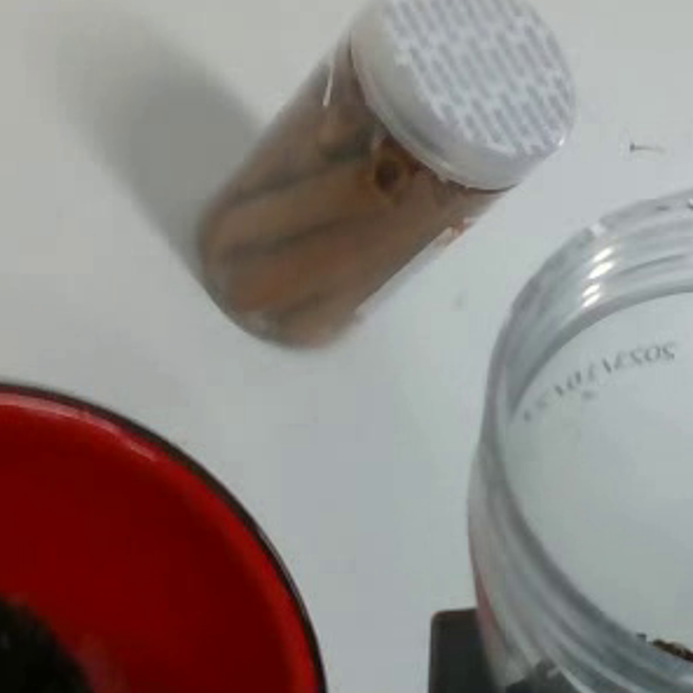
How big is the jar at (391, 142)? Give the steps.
Actual span ≈ 13.0 cm
Edges: (225, 309), (528, 6)
Span in the image = √((528 - 225)² + (309 - 6)²) = 429 px
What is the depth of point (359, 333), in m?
0.48
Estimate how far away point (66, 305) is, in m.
0.42
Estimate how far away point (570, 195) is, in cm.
57.1
